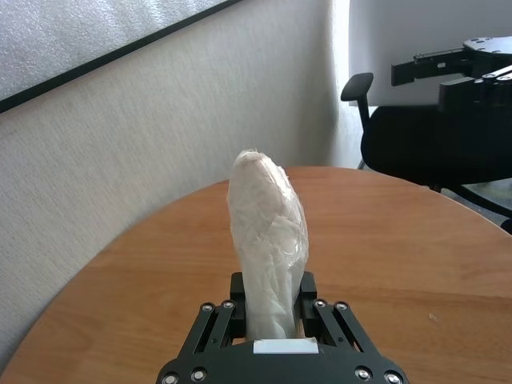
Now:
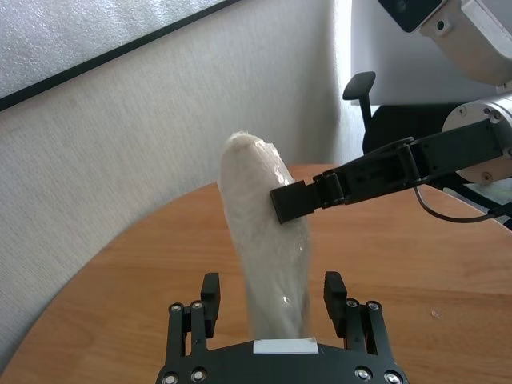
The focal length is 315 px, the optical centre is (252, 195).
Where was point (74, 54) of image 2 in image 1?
[71, 58]
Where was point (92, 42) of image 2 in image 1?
[89, 45]
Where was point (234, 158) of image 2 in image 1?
moved
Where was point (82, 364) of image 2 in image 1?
[79, 368]
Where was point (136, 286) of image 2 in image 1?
[134, 289]
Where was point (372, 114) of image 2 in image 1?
[370, 115]
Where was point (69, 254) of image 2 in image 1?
[66, 258]
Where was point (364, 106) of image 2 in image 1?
[362, 107]
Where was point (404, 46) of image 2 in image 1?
[402, 46]
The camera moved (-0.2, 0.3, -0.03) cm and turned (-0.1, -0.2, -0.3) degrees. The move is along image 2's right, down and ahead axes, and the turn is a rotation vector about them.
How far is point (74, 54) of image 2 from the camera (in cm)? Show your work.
Match in image 1: (71, 58)
Lens distortion: small
Corrected for the turn = (71, 58) rotated by (0.1, 0.2, 0.3) degrees = (73, 57)
Disparity in y = 57 - 54 = 3 px, too small to triangulate
Depth ~ 40.8 cm
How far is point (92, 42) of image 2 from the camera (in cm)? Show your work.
Match in image 1: (89, 45)
Lens distortion: small
Corrected for the turn = (89, 45) rotated by (0.1, 0.2, 0.3) degrees = (91, 44)
Disparity in y = 44 - 42 = 2 px, too small to triangulate
Depth ~ 42.4 cm
